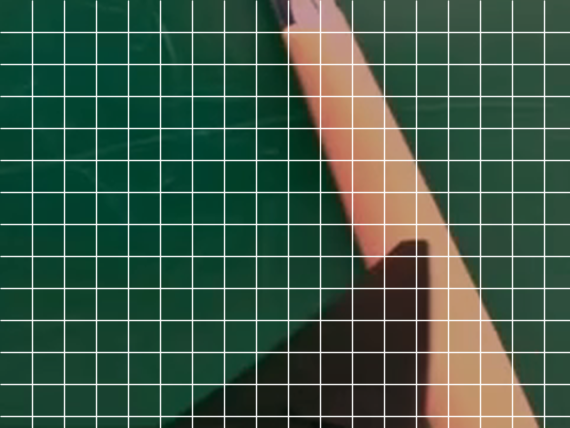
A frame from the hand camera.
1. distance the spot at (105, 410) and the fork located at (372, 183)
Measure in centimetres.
The distance is about 5.7 centimeters.
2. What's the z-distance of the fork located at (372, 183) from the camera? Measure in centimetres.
The camera is 11.5 centimeters from the fork located at (372, 183).
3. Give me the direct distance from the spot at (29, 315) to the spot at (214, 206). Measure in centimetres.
That's roughly 3.1 centimeters.
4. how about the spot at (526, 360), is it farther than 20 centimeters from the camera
no
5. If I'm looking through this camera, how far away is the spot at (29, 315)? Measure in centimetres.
The spot at (29, 315) sits about 12.7 centimeters away.
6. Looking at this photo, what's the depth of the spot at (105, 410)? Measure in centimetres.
It's 13.3 centimeters away.
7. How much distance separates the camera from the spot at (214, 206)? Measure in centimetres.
The depth is 12.9 centimeters.
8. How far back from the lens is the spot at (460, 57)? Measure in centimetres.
The camera is 13.1 centimeters from the spot at (460, 57).
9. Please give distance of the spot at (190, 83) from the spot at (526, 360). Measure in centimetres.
I get 8.7 centimeters.
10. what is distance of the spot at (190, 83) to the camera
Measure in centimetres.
12.2 centimeters or so.
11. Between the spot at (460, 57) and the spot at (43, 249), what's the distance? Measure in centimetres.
Estimated: 7.4 centimeters.
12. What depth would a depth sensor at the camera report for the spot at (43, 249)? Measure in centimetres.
Depth: 12.5 centimeters.
